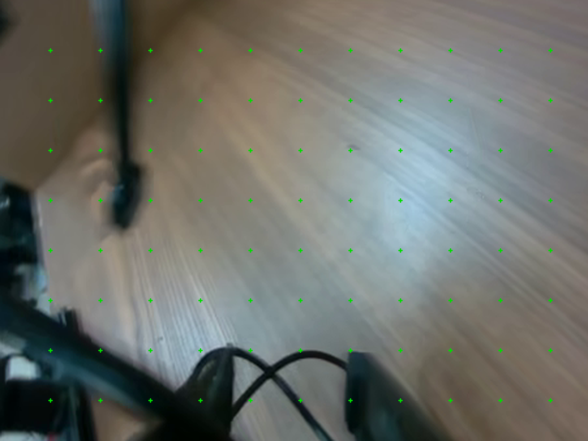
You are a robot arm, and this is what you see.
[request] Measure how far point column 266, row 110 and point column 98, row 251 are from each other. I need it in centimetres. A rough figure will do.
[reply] 35 cm
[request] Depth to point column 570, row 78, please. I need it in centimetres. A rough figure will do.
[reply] 34 cm
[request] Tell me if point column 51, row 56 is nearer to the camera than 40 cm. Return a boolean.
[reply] false
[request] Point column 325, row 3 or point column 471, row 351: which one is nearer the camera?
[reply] point column 471, row 351
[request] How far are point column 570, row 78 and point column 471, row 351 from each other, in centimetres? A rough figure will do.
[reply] 24 cm
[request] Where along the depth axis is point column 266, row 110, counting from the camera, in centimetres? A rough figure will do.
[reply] 55 cm
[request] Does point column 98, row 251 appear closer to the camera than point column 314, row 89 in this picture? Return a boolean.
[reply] false
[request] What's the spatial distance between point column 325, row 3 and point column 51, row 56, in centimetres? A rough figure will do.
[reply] 53 cm
